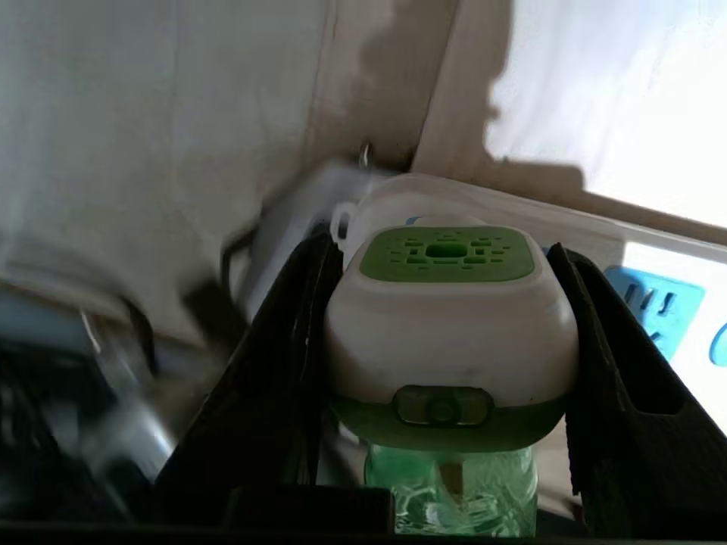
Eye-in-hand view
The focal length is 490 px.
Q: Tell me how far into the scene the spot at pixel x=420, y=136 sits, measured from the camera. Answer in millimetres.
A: 207 mm from the camera.
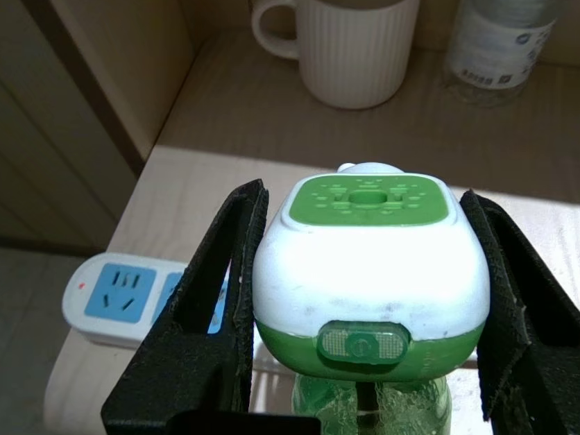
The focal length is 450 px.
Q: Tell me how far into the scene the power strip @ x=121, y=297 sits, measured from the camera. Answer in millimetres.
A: 285 mm from the camera.
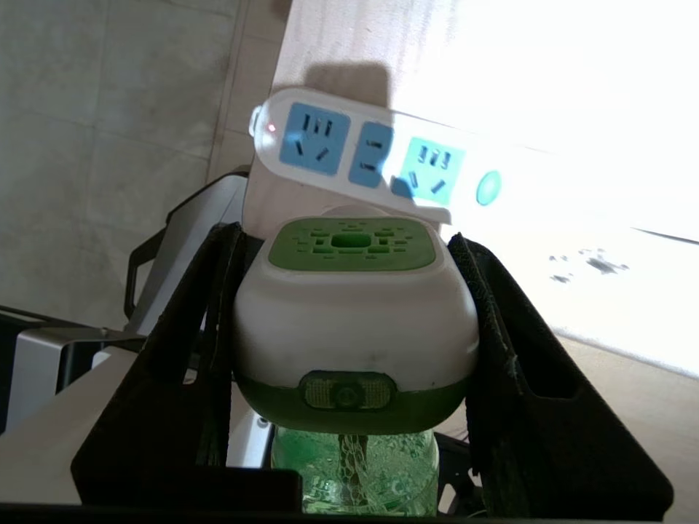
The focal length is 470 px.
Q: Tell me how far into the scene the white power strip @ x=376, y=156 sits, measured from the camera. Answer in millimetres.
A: 275 mm from the camera.
